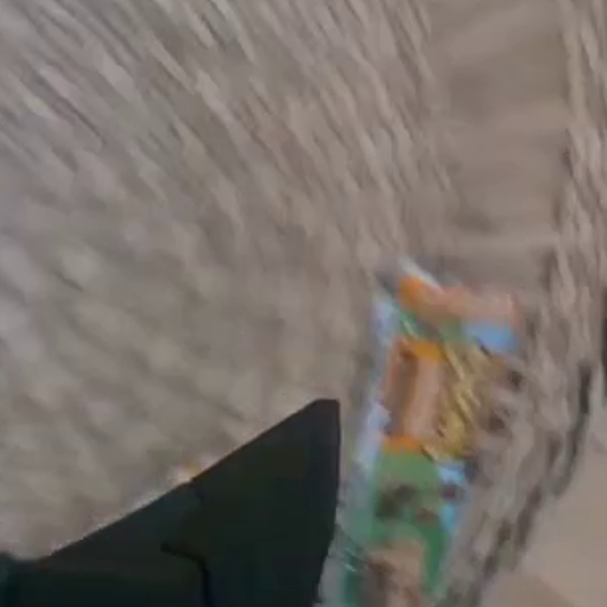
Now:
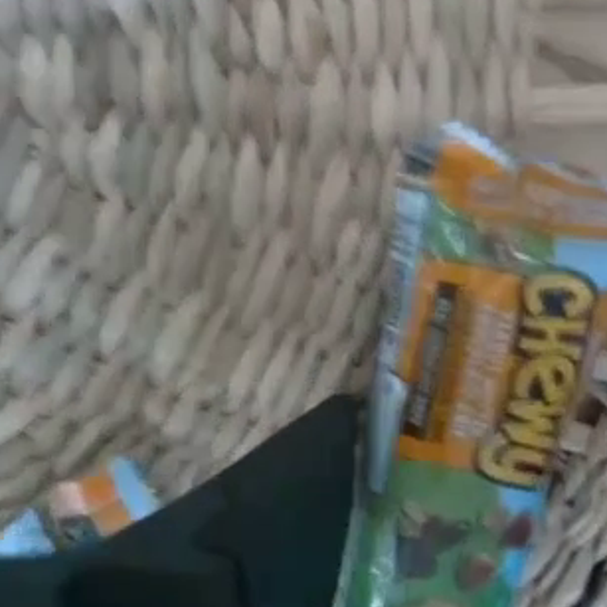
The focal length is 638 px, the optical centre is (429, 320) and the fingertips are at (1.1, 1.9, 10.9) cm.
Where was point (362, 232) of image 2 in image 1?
[354, 324]
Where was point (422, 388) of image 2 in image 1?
[397, 407]
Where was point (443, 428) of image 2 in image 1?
[409, 429]
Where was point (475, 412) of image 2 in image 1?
[427, 419]
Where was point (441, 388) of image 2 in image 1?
[408, 406]
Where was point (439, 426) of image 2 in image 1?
[407, 428]
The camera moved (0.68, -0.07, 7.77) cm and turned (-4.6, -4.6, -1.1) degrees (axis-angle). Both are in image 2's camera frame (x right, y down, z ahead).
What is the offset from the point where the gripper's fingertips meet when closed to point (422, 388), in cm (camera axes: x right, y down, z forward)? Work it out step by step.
In image 1: (397, 407)
Lens distortion: small
Corrected for the turn = (397, 407) rotated by (4.6, 4.6, 1.1) degrees = (447, 355)
Parallax in y = 355 − 388 = -33 px
Pixels from centre = 355 − 320 = 35 px
Depth = (focal length × move down − pixels from centre × move ahead) / parallax = (638 × (-0.07) − 35 × 7.77) / (-33) = (-44.66 − 271.95) / (-33) = -316.61 / (-33) = 9.6 cm
Right of the camera = (x − centre x) × depth / focal length = (422 − 429) × 9.6 / 638 = -0.1 cm
Down from the camera = (y − centre y) × depth / focal length = (388 − 320) × 9.6 / 638 = 1.0 cm
From the fingertips = (right, down, depth) − fingertips = (-0.1, 1.0, 9.6) − (1.1, 1.9, 10.9) = (-1.2, -0.9, -1.3) cm
Between the fingers? maybe
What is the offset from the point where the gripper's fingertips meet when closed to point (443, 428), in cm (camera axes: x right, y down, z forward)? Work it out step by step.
In image 1: (409, 429)
Lens distortion: small
Corrected for the turn = (409, 429) rotated by (4.6, 4.6, 1.1) degrees = (459, 377)
Parallax in y = 377 − 428 = -51 px
Pixels from centre = 377 − 320 = 57 px
Depth = (focal length × move down − pixels from centre × move ahead) / parallax = (638 × (-0.07) − 57 × 7.77) / (-51) = (-44.66 − 442.89) / (-51) = -487.55 / (-51) = 9.6 cm
Right of the camera = (x − centre x) × depth / focal length = (443 − 429) × 9.6 / 638 = 0.2 cm
Down from the camera = (y − centre y) × depth / focal length = (428 − 320) × 9.6 / 638 = 1.6 cm
From the fingertips = (right, down, depth) − fingertips = (0.2, 1.6, 9.6) − (1.1, 1.9, 10.9) = (-0.9, -0.3, -1.3) cm
Between the fingers? yes
